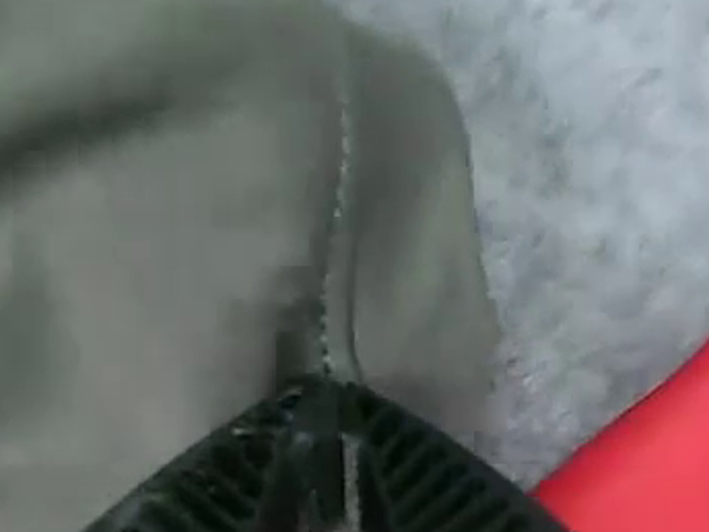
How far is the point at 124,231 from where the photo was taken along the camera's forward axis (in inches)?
5.65

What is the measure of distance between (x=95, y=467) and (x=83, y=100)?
56mm

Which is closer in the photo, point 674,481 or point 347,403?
point 347,403

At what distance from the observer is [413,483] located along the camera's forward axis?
4.42 inches

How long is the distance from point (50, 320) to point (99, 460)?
23 millimetres

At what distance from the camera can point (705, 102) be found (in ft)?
0.514

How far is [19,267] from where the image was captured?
0.469 feet

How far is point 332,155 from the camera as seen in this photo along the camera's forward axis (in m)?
0.142

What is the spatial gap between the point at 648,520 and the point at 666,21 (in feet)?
0.270

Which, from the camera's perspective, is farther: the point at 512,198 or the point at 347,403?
the point at 512,198

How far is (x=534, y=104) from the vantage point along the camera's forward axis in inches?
6.04

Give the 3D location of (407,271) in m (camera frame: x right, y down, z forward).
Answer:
(0.008, 0.001, 0.145)

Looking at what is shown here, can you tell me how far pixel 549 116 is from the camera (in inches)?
6.06

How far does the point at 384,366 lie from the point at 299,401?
0.021m

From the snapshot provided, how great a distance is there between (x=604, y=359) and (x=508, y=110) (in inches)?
1.88

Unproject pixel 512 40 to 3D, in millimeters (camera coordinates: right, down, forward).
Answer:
(25, -36, 151)

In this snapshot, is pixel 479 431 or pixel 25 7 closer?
pixel 25 7

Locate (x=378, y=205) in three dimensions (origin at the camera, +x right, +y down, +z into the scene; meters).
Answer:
(0.004, -0.009, 0.145)

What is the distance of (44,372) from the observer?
0.479 ft

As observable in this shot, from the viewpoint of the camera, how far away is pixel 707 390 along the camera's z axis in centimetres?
15.5

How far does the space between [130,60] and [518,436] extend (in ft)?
0.296
